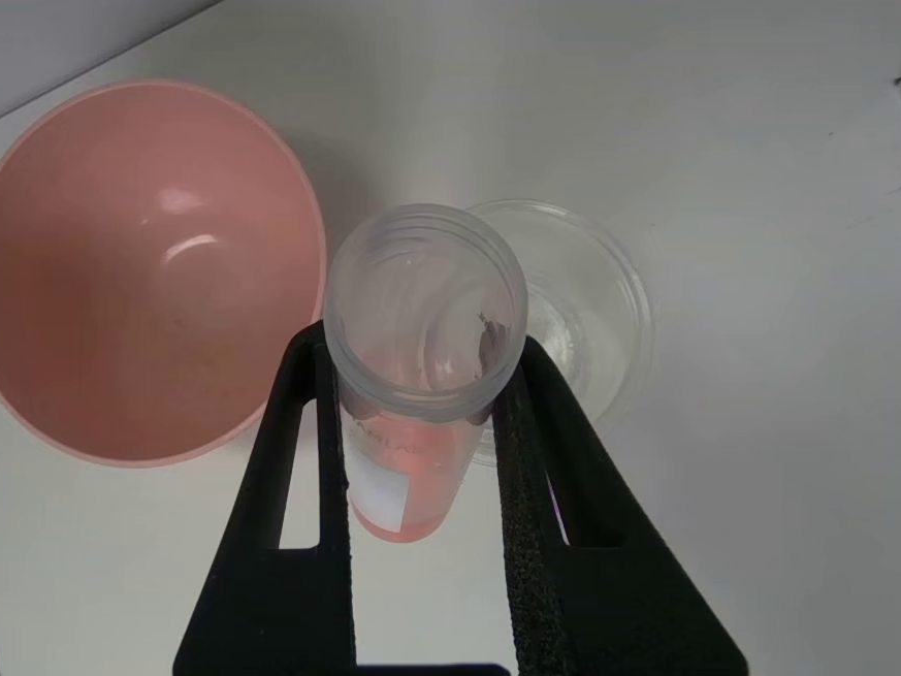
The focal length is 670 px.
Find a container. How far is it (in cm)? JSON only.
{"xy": [583, 311], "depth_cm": 30.2}
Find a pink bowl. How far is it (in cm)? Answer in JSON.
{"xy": [139, 268], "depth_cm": 32.1}
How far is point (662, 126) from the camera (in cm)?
30.1
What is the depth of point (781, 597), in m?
0.28
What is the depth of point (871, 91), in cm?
28.7
